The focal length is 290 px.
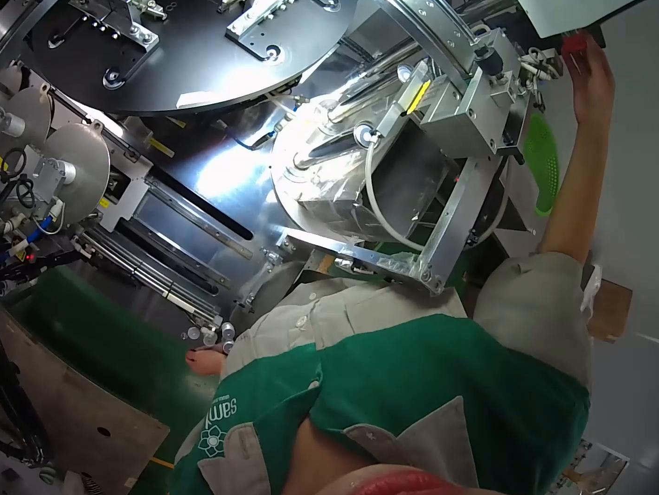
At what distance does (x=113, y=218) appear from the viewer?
43.2 centimetres

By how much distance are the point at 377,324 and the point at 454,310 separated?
85 millimetres

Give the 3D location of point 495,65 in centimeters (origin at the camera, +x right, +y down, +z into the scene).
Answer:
(15.1, -16.1, 18.6)

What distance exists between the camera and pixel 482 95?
201 mm

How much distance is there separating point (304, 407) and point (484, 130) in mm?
273

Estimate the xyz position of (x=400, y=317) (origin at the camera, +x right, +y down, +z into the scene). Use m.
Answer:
(0.068, 0.067, 0.266)

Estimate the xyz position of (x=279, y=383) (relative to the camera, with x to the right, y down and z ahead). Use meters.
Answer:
(-0.044, 0.122, 0.235)

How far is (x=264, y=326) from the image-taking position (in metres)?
0.316

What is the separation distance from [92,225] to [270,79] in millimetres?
498

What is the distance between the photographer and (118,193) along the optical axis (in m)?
0.433

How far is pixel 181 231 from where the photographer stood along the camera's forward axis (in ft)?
3.356

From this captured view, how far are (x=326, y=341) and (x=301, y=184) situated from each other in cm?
42.3

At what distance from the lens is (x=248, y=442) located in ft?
0.538

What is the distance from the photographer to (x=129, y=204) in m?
0.447

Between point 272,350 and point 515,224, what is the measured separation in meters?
0.358

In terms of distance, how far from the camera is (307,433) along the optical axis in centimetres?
19.8

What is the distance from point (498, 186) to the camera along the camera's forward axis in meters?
0.286
